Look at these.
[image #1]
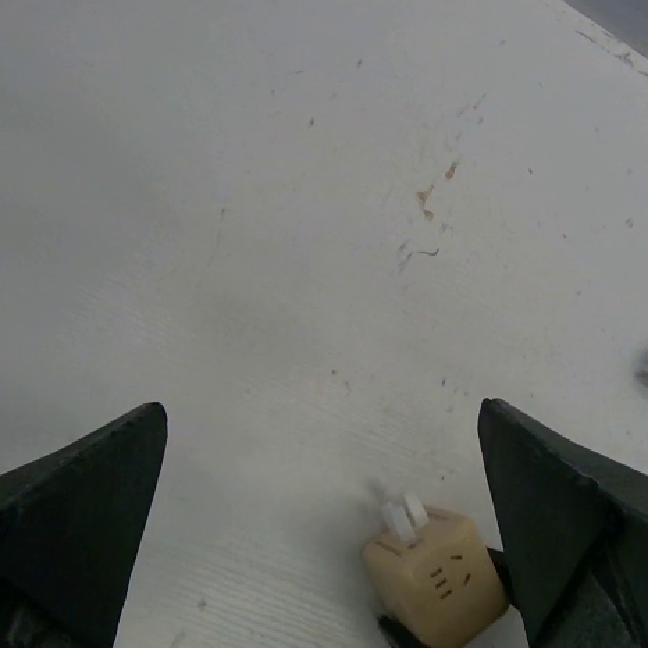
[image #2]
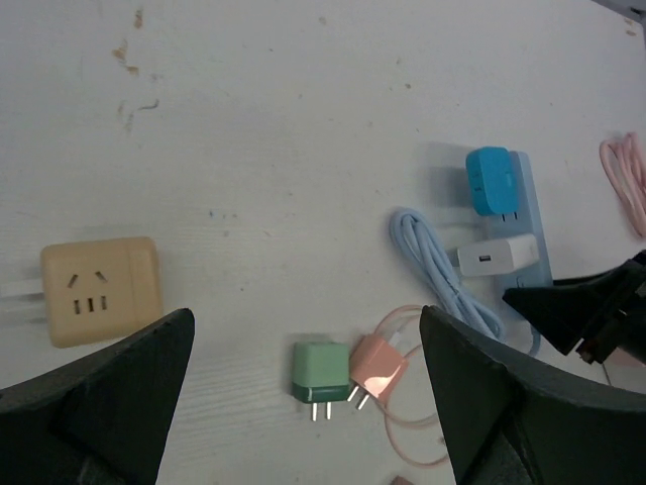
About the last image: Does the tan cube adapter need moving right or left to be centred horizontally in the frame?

right

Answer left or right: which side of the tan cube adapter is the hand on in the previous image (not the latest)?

left

